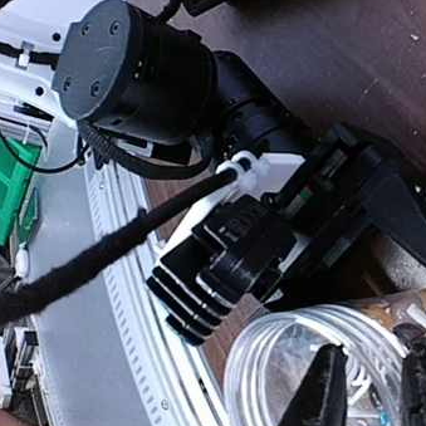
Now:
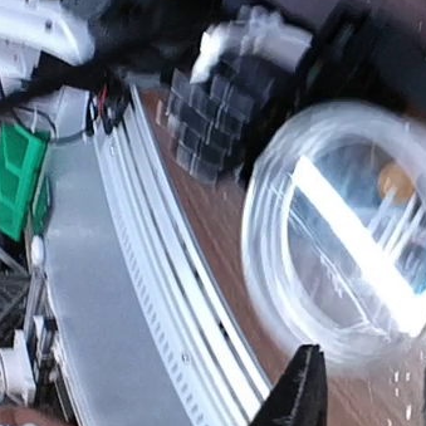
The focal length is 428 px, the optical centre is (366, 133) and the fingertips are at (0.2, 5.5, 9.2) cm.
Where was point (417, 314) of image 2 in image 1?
out of view
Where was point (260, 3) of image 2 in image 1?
[256, 92]
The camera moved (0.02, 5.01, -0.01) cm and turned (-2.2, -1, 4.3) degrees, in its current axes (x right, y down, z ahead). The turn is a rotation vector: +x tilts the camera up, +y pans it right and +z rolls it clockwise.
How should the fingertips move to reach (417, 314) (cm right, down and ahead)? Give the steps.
In image 1: out of view, so can't triangulate
Depth by eye ≈ 9.0 cm
Right of the camera ≈ 1.2 cm
Down from the camera ≈ 4.1 cm
Offset = (right, down, depth) − fingertips = (1.2, 4.1, 9.0) − (0.2, 5.5, 9.2) = (1.0, -1.4, -0.2) cm
Between the fingers? maybe
